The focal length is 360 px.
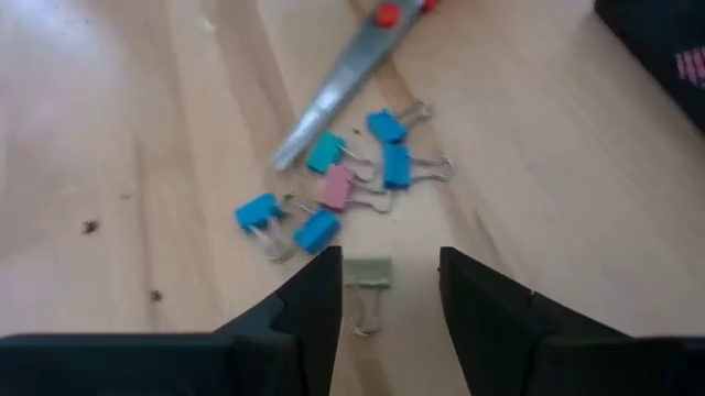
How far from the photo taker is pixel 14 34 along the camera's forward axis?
8.19 inches

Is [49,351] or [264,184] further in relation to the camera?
[264,184]

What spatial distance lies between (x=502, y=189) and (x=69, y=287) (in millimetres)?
168

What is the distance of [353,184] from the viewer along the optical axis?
0.132 m

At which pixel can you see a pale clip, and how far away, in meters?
(367, 274), 0.119 meters

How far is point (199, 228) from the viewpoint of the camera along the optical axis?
0.138m

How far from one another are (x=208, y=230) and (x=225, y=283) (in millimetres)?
23

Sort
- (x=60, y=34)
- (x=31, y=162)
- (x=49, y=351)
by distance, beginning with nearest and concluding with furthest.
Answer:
(x=49, y=351) → (x=31, y=162) → (x=60, y=34)

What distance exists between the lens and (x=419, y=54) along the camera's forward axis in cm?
14.9

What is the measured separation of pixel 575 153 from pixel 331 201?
8.7cm

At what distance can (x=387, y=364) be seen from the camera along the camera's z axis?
108mm

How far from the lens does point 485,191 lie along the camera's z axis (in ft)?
0.401

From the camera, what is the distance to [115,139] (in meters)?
0.163

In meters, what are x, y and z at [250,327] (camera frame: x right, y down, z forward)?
(-0.017, 0.021, 0.059)

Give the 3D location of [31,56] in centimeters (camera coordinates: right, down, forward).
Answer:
(-18.1, -8.0, 19.8)

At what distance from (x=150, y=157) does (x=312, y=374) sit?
13.0cm

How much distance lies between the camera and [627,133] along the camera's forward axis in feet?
0.396

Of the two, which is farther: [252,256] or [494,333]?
[252,256]
